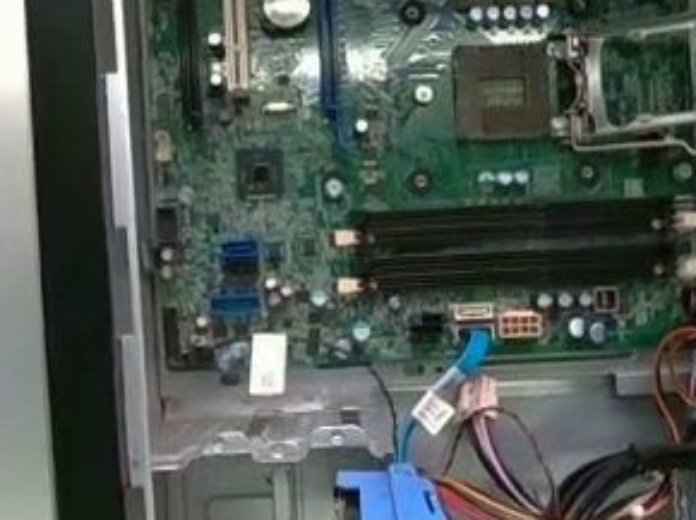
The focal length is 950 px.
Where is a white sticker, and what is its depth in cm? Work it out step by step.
Location: (270, 346)
Edge pixels: (268, 334), (268, 394)
Size in pixels = 394 - 334 = 60 px
Physical size ~ 2.4 cm
Depth = focal length * physical size / size in pixels = 950 * 2.4 / 60 = 38.0 cm
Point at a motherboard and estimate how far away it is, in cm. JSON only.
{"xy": [435, 77], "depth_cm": 42.5}
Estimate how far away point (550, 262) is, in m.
0.42
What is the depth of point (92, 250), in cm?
27.0
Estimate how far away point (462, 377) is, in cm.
38.2
